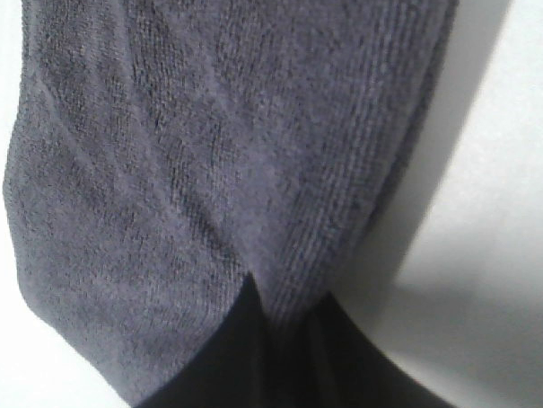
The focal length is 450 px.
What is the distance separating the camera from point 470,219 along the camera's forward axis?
0.248ft

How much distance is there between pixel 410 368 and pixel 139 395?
102mm

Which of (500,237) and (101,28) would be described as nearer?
(500,237)

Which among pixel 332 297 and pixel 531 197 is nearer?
pixel 531 197

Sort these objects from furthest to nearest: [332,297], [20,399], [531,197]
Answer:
[20,399]
[332,297]
[531,197]

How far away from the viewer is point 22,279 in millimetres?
182

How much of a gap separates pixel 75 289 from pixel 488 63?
14.7 cm

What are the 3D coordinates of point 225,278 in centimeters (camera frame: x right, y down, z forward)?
(-1.1, 1.8, 11.3)

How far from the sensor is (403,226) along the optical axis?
3.33 inches

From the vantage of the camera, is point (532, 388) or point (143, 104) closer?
point (532, 388)

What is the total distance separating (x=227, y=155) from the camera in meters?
0.102

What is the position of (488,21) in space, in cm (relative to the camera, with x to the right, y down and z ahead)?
(3.4, -2.8, 6.9)

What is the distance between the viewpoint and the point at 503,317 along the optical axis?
73mm

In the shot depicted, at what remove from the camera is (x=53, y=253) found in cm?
16.1

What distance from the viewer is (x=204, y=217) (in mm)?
113

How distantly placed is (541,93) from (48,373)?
0.222 m

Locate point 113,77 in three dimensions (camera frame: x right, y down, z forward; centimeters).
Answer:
(-4.3, -3.4, 12.2)

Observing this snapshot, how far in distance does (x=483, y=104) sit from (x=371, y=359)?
0.046 metres

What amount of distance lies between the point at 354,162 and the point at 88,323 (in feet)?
0.414

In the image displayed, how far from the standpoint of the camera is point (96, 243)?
0.145m

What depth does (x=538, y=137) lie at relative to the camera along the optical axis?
2.65 inches

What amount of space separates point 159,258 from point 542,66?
0.333ft

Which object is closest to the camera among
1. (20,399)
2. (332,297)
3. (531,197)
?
(531,197)
